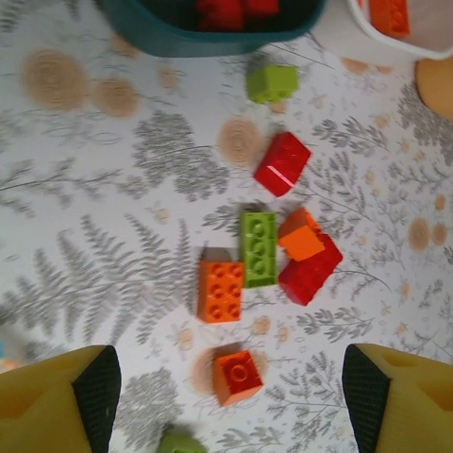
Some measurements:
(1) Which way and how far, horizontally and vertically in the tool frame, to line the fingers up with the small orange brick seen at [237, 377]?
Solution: Right by 0.8 centimetres; down by 16.8 centimetres.
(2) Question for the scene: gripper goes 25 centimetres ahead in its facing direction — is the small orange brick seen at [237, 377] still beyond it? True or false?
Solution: False.
